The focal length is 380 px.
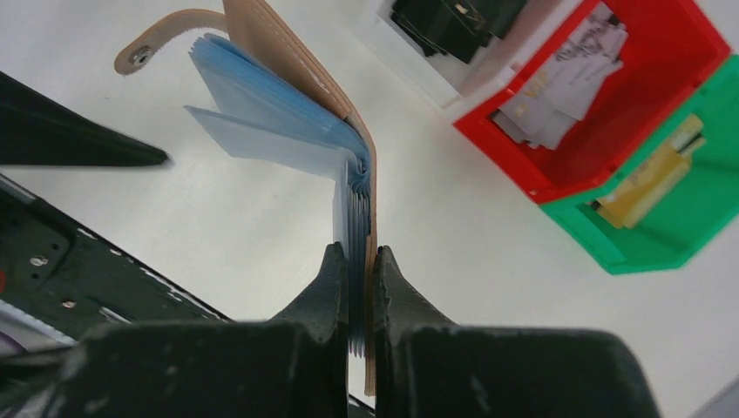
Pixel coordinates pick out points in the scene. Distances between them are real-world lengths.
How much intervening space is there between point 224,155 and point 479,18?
26.4 cm

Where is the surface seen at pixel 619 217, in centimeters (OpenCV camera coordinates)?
(26.4, 0.7, 39.3)

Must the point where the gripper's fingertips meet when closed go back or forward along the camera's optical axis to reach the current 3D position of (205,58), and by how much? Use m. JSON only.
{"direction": "back", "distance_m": 0.032}

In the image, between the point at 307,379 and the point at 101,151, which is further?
the point at 101,151

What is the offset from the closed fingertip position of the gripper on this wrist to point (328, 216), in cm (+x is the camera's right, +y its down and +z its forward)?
(-3.8, -1.1, 23.7)

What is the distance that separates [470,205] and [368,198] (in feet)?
0.943

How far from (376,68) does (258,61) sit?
239 mm

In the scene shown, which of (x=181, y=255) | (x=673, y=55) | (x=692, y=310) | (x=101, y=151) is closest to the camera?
(x=101, y=151)

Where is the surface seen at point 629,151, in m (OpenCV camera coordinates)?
(0.217, -0.048, 0.309)

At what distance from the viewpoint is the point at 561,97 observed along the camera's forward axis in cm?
34.8

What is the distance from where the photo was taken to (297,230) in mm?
388

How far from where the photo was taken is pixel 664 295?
17.41 inches

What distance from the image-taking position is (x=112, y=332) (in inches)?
1.33

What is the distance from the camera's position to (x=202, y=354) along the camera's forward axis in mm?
32

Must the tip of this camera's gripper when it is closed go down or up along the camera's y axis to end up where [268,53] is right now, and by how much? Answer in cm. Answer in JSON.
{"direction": "up", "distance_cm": 6.9}

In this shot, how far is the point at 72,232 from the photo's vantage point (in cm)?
37.0

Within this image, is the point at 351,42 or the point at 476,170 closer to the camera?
the point at 351,42

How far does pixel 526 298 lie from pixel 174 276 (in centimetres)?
38.7

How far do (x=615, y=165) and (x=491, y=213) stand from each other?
122 millimetres

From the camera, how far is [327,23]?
13.24 inches

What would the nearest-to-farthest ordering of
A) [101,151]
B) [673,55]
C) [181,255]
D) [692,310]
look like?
[101,151], [673,55], [181,255], [692,310]

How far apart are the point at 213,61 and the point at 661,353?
0.588 m

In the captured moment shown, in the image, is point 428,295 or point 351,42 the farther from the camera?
point 428,295

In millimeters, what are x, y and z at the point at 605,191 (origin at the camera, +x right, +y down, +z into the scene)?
(203, -16, 320)

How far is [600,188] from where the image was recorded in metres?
0.318

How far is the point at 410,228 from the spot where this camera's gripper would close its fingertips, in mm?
250

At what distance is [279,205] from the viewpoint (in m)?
0.380
